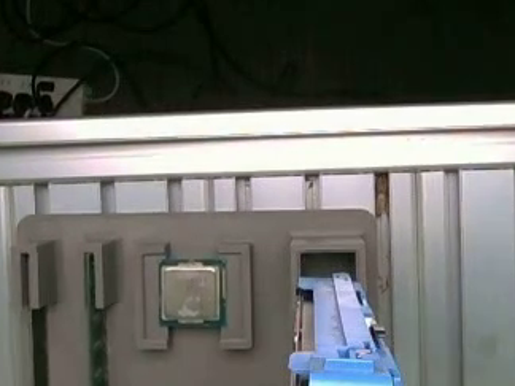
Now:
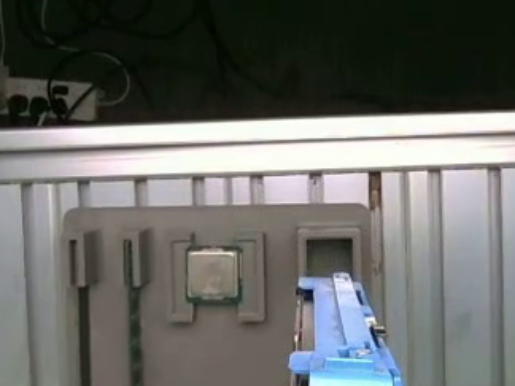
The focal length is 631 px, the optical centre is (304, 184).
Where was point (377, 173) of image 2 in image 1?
[384, 174]
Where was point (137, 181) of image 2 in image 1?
[103, 184]
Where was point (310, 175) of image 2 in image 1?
[306, 176]
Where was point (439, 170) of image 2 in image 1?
[457, 171]
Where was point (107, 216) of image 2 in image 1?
[68, 225]
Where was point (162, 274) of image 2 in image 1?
[132, 292]
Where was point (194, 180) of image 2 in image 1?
[170, 182]
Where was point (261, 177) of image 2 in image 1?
[248, 178]
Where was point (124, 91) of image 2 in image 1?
[113, 88]
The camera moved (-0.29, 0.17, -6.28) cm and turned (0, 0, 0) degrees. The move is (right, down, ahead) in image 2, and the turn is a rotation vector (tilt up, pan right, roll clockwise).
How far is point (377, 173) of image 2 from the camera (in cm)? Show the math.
Match in image 1: (384, 174)
Lens distortion: small
Corrected for the turn = (384, 174) rotated by (0, 0, 0) degrees = (384, 174)
Parallax in x = 384 - 377 = 7 px, too small to triangulate
Estimated depth ≈ 42.6 cm
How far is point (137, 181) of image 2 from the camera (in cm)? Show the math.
Match in image 1: (103, 184)
Lens distortion: small
Corrected for the turn = (103, 184) rotated by (0, 0, 0) degrees = (103, 184)
Parallax in x = 103 - 137 = -34 px
Pixels from centre = 103 - 304 = -201 px
Depth = (focal length · move right - pixels from centre · move ahead) / parallax = (631 · (-0.29) - (-201) · (-6.28)) / (-34) = (-182.99 - 1262.28) / (-34) = -1445.27 / (-34) = 42.5 cm
